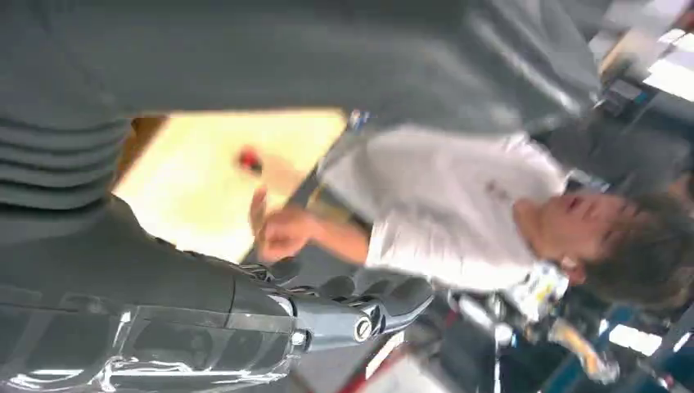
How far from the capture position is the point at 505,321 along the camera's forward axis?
1545 millimetres
